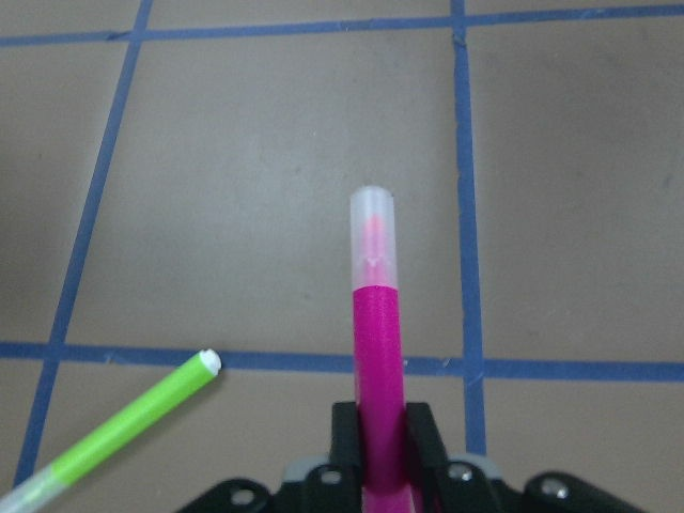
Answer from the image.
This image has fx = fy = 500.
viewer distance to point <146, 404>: 26 cm
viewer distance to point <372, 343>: 15 cm
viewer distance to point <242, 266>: 30 cm
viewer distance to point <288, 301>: 29 cm
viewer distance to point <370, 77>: 34 cm
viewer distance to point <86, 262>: 31 cm
